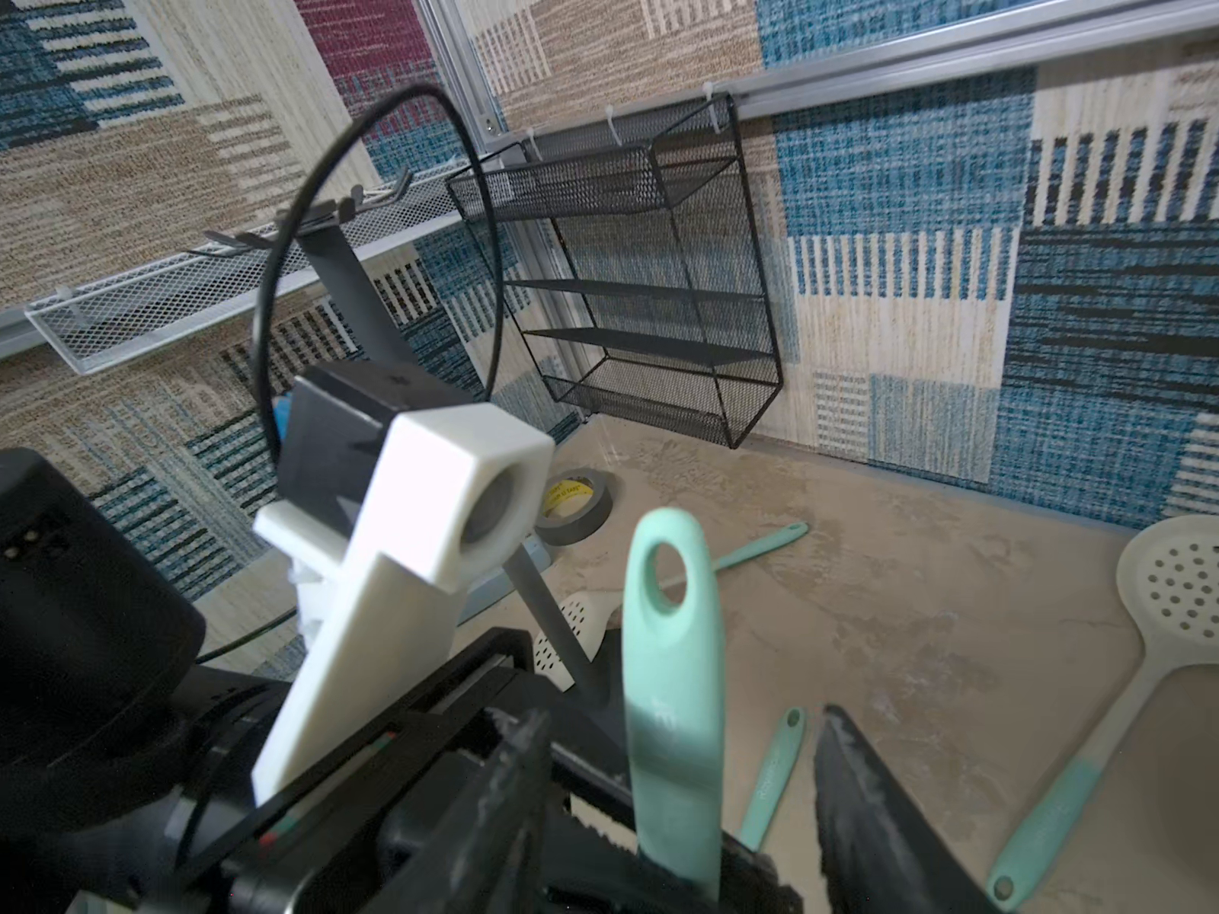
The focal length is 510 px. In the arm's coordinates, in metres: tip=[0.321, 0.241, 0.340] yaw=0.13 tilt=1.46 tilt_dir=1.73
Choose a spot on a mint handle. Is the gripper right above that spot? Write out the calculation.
Mint handle: pixel (670, 632)
Spot straight below the gripper: (717, 816)
Error right in the image ~ -0.001 m
Error up in the image ~ 0.016 m
Image right, in the arm's axes = (cos(yaw), sin(yaw)) = (cos(0.13), sin(0.13)) = (0.992, 0.130)
Image up, in the arm's axes = (-sin(yaw), cos(yaw)) = (-0.130, 0.992)
Move = error right * image right + error up * image up = -0.001 * (0.992, 0.130) + 0.016 * (-0.130, 0.992) = (-0.003, 0.016) m
New position = tip + move = (0.321, 0.241) + (-0.003, 0.016) = (0.318, 0.257) m
Distance to move = sqrt((-0.003)**2 + 0.016**2) = 0.016 m
Lined up (within 0.02 m)? 0.016 < 0.02, so yes
